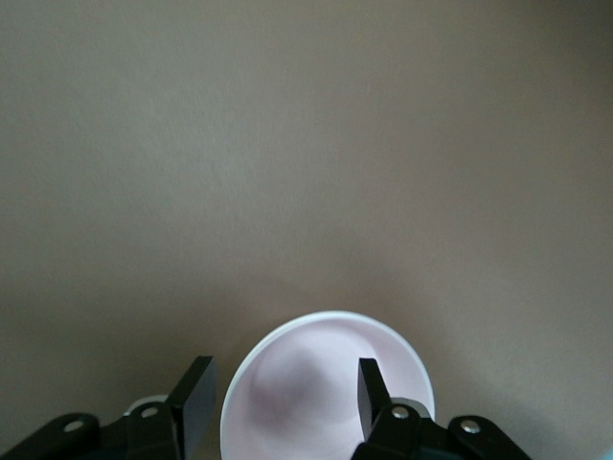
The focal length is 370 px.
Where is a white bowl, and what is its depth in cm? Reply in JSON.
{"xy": [290, 402], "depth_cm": 23.3}
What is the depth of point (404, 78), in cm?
25.8
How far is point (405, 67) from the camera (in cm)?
25.9
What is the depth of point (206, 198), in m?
0.229
